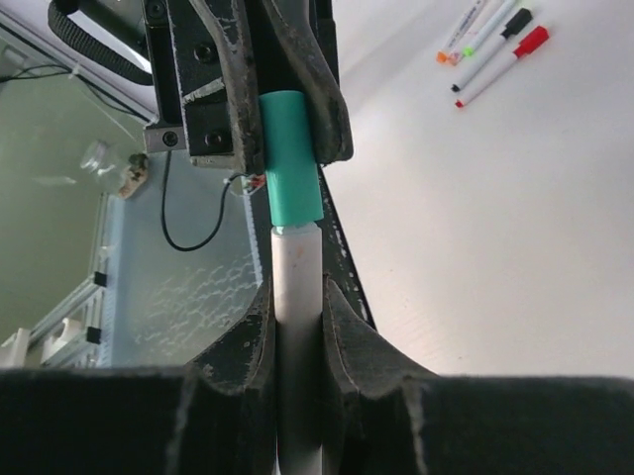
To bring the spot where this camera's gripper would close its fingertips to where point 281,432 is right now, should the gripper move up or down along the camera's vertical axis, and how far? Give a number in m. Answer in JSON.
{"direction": "down", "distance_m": 0.028}

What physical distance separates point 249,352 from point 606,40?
1.476ft

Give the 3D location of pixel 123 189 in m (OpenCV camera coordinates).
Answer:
(-0.416, -0.103, 0.904)

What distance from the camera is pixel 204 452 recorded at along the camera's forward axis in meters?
0.042

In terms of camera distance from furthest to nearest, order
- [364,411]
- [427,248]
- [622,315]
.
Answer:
[427,248], [622,315], [364,411]

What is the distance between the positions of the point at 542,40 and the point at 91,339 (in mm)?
783

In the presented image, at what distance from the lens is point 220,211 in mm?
660

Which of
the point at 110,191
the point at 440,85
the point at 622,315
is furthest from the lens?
the point at 110,191

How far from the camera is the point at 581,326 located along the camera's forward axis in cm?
30.7

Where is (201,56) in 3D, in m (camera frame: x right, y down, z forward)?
(-0.037, -0.058, 0.136)

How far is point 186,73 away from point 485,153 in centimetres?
34.4

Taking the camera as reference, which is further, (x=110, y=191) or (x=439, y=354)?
(x=110, y=191)

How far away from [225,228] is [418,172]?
308mm

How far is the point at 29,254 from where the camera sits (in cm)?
132.7

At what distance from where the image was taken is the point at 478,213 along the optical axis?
392 mm

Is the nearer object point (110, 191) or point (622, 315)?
point (622, 315)

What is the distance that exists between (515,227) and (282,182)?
0.311 metres

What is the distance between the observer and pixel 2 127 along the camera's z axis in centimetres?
97.0

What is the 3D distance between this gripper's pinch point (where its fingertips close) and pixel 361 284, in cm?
29.9

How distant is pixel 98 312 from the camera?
78.8 centimetres

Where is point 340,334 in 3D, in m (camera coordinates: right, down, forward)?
(0.005, 0.022, 0.095)

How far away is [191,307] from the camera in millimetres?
606

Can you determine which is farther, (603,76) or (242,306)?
(242,306)

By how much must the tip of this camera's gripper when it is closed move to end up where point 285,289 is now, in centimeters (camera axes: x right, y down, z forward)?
(-0.2, -0.4, -4.6)

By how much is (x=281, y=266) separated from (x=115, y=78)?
85.2 cm

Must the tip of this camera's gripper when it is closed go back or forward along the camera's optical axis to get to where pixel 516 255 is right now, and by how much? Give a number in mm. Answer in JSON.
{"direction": "forward", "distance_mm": 206}

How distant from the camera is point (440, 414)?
0.108ft
